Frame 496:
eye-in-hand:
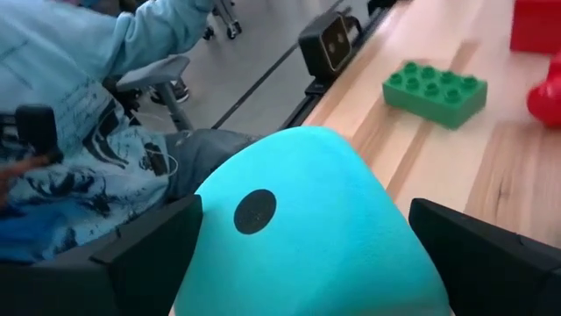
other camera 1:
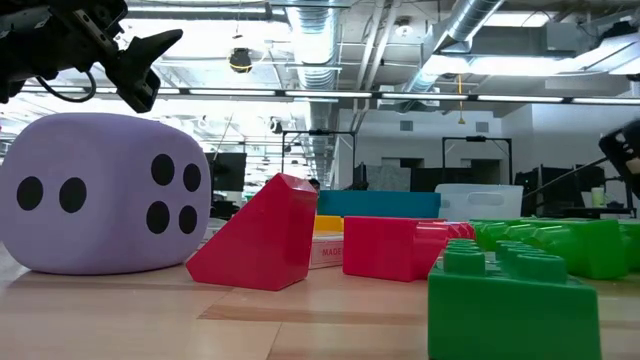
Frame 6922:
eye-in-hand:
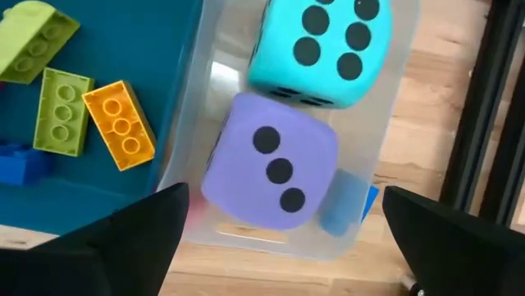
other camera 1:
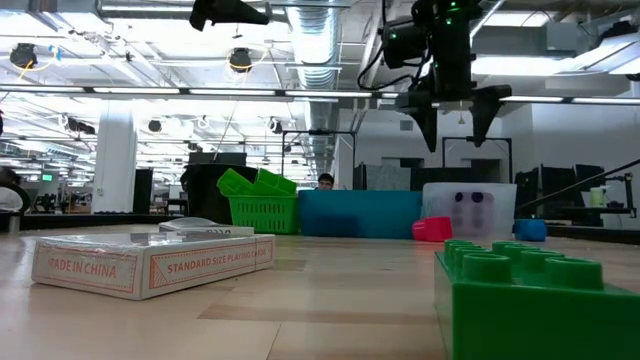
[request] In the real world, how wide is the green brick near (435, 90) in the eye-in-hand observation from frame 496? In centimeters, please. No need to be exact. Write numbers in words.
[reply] Four centimetres.
